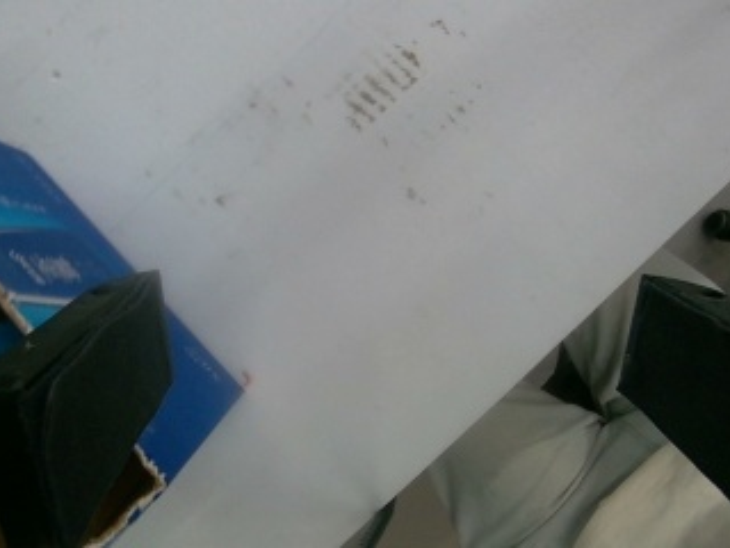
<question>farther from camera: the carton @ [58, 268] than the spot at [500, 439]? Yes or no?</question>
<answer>No.</answer>
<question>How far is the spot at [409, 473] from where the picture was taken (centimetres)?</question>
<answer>Estimated at 38.0 centimetres.</answer>
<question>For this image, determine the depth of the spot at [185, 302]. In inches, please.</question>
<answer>The camera is 14.5 inches from the spot at [185, 302].</answer>
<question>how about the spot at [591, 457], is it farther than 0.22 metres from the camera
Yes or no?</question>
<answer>Yes.</answer>
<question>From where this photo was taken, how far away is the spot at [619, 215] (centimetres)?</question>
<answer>38.8 centimetres from the camera.</answer>
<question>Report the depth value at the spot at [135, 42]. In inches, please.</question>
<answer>Depth: 14.4 inches.</answer>
